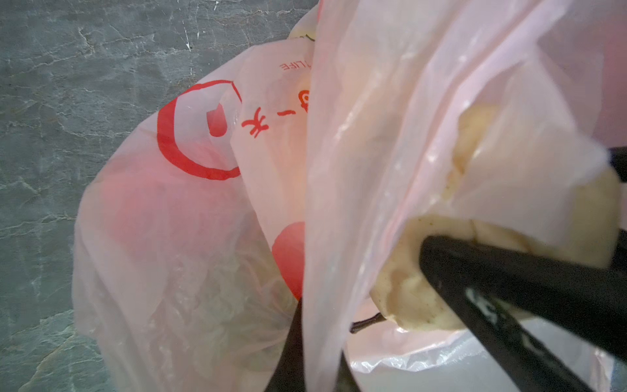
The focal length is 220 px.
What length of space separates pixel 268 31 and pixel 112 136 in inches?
5.92

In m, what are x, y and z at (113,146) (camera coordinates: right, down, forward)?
(-0.149, -0.027, 0.164)

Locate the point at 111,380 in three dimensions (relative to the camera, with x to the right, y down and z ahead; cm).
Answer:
(-13.4, 12.1, 14.6)

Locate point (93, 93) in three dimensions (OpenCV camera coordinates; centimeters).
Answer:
(-16.6, -6.5, 16.5)

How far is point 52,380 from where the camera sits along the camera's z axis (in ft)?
0.466

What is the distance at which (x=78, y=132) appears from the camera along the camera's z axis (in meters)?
0.160

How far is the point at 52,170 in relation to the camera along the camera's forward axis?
0.506 ft

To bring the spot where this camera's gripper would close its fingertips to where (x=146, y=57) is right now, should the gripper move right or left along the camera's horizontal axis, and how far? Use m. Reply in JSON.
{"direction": "left", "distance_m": 0.132}

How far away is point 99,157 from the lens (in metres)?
0.161

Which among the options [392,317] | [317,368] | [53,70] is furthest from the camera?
[53,70]

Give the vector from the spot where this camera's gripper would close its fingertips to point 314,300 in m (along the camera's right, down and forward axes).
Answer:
(0.001, -0.010, -0.011)

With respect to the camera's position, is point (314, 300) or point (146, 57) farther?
point (146, 57)

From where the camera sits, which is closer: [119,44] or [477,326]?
[477,326]

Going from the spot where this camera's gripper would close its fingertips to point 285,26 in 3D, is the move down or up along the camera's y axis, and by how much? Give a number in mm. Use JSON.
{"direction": "up", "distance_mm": 188}

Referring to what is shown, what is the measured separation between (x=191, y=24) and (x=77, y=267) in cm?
18.9

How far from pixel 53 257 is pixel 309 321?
189 mm

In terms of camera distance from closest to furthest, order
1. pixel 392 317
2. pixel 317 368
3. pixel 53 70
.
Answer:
pixel 317 368 < pixel 392 317 < pixel 53 70

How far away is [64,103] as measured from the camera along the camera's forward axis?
0.160 m

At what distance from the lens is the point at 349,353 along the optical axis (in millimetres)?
148

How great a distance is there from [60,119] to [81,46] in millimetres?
55

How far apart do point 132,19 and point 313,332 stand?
24.7cm

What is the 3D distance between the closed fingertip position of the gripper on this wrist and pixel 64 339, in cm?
17.8

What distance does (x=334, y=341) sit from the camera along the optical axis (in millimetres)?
71

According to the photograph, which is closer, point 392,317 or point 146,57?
point 392,317

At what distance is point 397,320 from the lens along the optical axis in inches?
3.65

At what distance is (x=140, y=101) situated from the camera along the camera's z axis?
0.560ft

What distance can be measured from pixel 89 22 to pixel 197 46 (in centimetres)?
7.8
